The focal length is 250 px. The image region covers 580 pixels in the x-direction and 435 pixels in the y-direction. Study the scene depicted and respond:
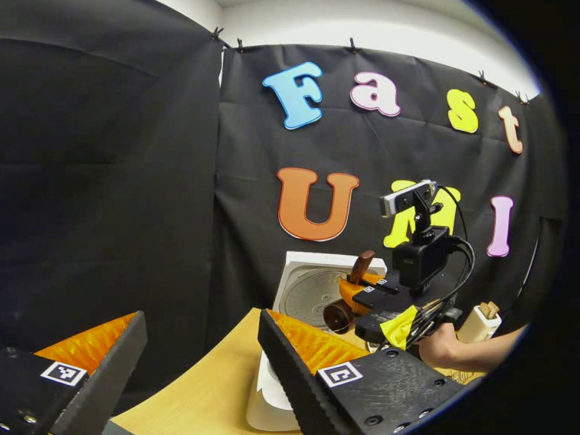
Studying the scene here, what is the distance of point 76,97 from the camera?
385 mm

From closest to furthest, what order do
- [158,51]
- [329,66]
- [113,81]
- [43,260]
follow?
[43,260]
[113,81]
[158,51]
[329,66]

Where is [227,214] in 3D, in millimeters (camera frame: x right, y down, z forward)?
(-259, -16, 987)

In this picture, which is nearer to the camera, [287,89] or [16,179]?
[16,179]

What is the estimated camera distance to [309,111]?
36.25 inches

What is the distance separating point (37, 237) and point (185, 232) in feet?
1.75

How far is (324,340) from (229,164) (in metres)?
0.96

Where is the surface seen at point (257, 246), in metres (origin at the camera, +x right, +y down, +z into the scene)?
(-0.130, 0.132, 0.976)

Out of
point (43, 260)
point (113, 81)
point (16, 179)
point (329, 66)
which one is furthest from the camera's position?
point (329, 66)

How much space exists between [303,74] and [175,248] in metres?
0.98

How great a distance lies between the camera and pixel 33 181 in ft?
1.12

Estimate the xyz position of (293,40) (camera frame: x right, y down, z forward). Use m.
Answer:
(0.104, -0.960, 0.911)

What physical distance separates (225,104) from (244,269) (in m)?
0.83

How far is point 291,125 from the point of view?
0.94 m

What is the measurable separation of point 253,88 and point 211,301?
111.7 cm

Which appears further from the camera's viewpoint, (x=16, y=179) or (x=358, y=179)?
(x=358, y=179)

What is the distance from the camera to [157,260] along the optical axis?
2.440 feet

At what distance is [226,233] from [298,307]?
57.4 centimetres

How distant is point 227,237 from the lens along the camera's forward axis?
3.259ft

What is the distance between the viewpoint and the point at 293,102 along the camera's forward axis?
3.032ft

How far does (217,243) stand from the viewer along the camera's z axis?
1001 millimetres

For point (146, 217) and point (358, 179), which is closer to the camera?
point (146, 217)

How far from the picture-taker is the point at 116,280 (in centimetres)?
60.6
